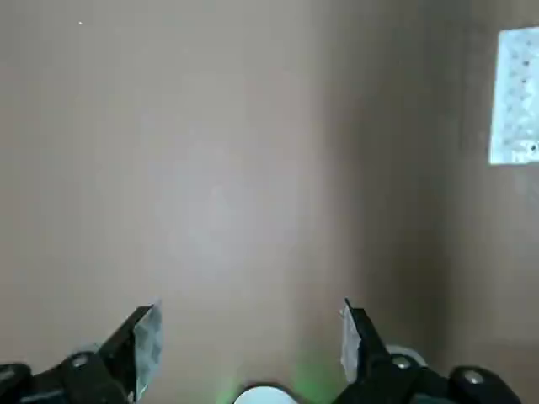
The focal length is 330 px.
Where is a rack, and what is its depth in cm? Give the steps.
Position in the image: (515, 97)
Opposite edges: (513, 29), (513, 164)
Span in pixels = 164 − 29 = 135 px
Real span ≈ 22.3 cm
Distance = focal length × real span / span in pixels = 330 × 22.3 / 135 = 54.5 cm
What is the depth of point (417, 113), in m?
0.568
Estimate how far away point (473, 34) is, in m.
0.538
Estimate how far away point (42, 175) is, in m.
0.605
